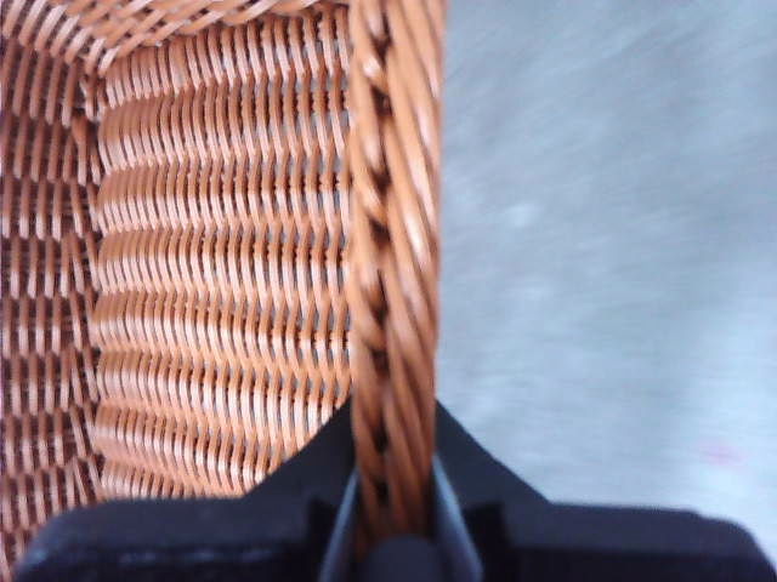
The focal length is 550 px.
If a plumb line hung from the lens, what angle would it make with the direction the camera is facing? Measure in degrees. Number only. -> 17
